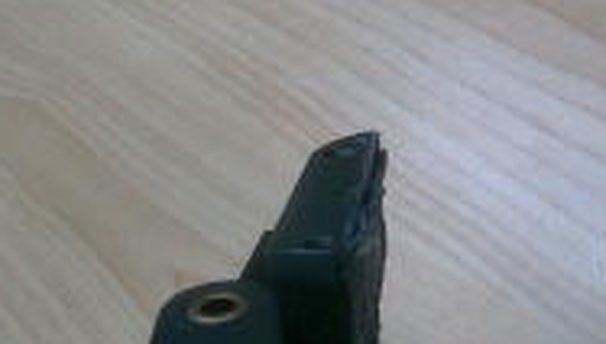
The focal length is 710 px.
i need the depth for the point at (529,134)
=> about 162 millimetres
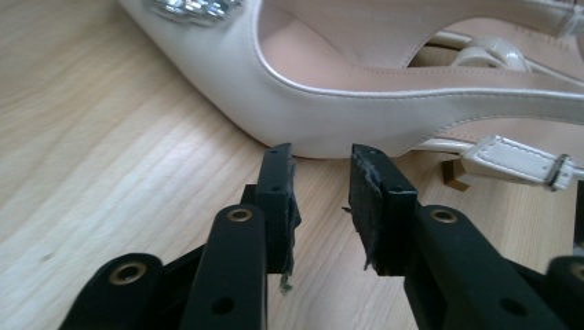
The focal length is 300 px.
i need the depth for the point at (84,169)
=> about 110 millimetres
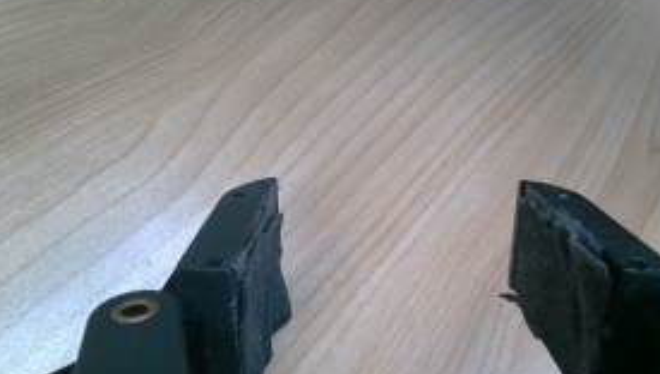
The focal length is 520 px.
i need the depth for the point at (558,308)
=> about 88 millimetres
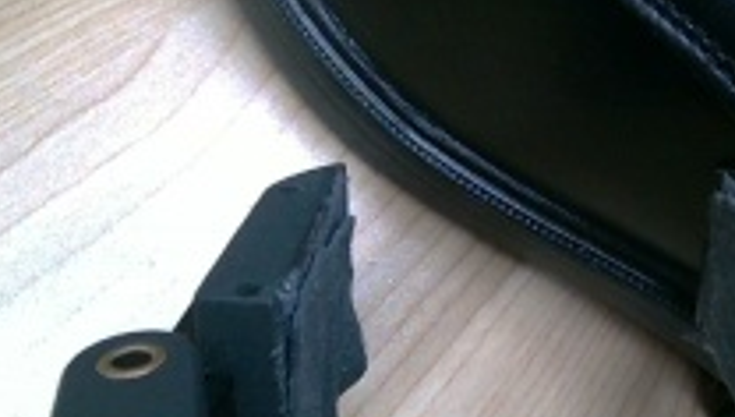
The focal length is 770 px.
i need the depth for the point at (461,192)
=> about 132 millimetres
